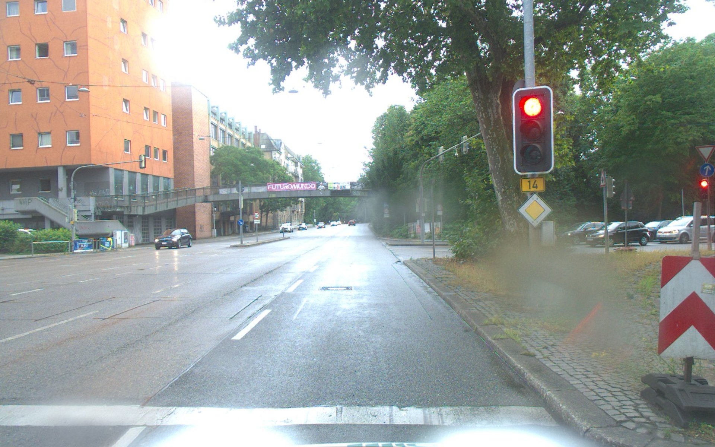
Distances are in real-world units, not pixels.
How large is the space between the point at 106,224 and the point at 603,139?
47.9 metres

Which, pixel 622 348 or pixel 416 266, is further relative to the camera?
pixel 416 266

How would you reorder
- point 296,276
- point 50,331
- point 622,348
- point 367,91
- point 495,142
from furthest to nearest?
point 367,91 > point 495,142 > point 296,276 > point 50,331 > point 622,348

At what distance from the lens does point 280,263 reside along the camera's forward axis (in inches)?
964

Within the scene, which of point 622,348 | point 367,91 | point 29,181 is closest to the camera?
point 622,348

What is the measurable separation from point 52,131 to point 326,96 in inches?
1597

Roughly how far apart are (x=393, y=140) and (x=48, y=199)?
37.4 m

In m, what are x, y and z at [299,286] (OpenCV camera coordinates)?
(-1.59, 1.58, 15.02)

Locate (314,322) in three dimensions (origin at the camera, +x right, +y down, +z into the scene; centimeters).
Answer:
(-77, 154, 952)

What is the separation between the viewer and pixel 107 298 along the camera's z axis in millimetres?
13216

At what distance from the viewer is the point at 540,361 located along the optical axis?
643cm

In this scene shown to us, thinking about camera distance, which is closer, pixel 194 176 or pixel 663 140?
pixel 663 140

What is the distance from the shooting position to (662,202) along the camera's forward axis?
192ft

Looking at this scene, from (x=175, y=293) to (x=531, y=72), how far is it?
9.09 metres

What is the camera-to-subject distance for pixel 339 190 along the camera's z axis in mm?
74403

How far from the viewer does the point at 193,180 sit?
7753 centimetres

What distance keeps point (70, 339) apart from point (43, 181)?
58.6 m

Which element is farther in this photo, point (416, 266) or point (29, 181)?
point (29, 181)

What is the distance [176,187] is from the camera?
7755 centimetres

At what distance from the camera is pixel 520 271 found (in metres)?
15.9

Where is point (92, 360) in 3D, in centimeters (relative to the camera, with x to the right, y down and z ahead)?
(-311, 154, 690)

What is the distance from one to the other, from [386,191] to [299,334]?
55.4 meters

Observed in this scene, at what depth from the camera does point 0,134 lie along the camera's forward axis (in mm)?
56372
